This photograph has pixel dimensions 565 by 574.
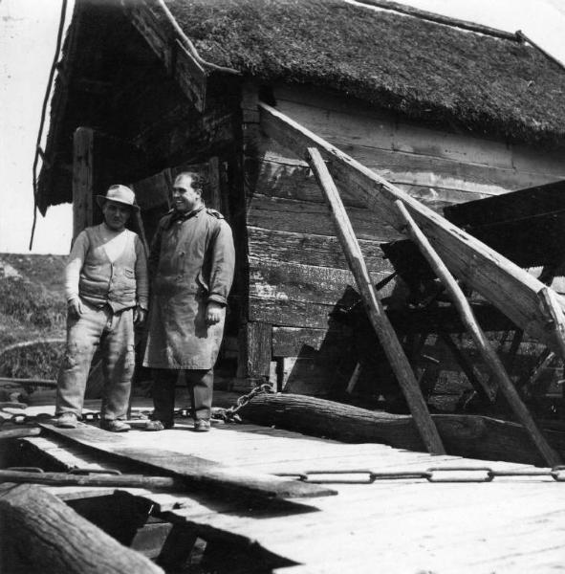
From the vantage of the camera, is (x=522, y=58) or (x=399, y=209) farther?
(x=522, y=58)

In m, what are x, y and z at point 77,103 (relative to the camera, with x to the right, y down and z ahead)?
(-2.62, -2.34, 9.24)

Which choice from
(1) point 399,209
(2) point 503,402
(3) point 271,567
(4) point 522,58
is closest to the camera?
(3) point 271,567

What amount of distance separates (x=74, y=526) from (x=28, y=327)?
18.2m

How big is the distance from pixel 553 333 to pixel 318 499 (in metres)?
1.63

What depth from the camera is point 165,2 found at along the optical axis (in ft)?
23.7

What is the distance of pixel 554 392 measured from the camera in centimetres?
833

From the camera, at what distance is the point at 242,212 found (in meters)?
6.77

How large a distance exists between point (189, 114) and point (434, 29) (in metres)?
3.42

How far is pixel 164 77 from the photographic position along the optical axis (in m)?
8.20

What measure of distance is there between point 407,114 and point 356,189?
7.00 feet

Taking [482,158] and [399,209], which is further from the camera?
[482,158]

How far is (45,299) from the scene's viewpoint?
2031 cm

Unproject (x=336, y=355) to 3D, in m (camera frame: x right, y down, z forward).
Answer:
(0.52, 0.67, 7.04)

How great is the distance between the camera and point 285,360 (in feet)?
22.1

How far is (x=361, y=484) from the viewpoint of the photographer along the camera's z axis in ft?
9.75

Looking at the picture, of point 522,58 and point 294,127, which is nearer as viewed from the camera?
point 294,127

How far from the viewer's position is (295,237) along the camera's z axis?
6910 mm

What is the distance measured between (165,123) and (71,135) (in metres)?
2.26

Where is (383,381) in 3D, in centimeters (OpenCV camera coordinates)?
(100, 93, 711)

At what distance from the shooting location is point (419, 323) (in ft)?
20.6

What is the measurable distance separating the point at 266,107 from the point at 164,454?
13.5ft

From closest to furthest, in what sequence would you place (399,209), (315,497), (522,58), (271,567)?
(271,567) → (315,497) → (399,209) → (522,58)
